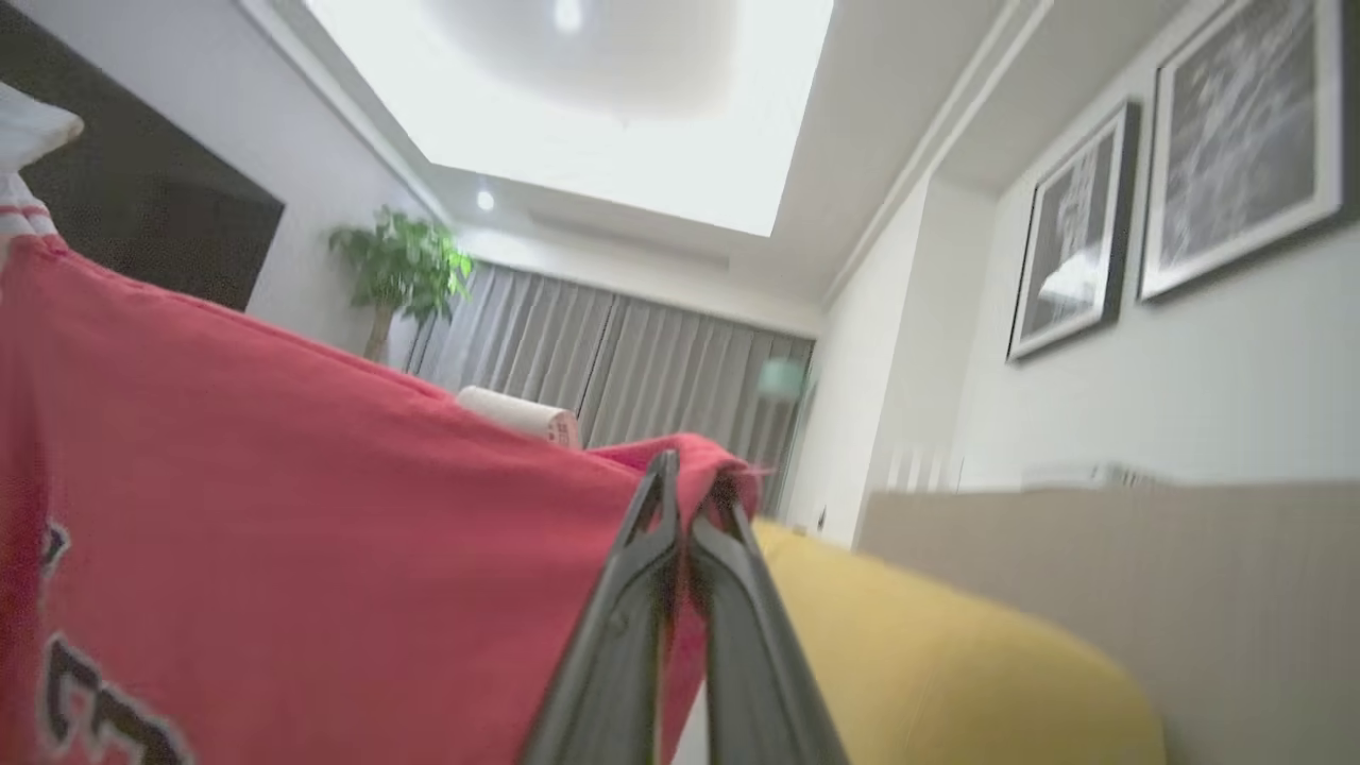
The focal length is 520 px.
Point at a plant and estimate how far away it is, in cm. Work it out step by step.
Position in the image: (398, 267)
Endpoints: (349, 300), (460, 251)
Apparent size = √((460 − 349)² + (300 − 251)²) = 121 px
True size ≈ 75.2 cm
Depth = focal length × true size ÷ apparent size = 520 × 75.2 ÷ 121 = 323.2 cm
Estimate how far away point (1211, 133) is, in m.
0.97
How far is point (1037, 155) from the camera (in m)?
1.74
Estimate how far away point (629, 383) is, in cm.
392.8
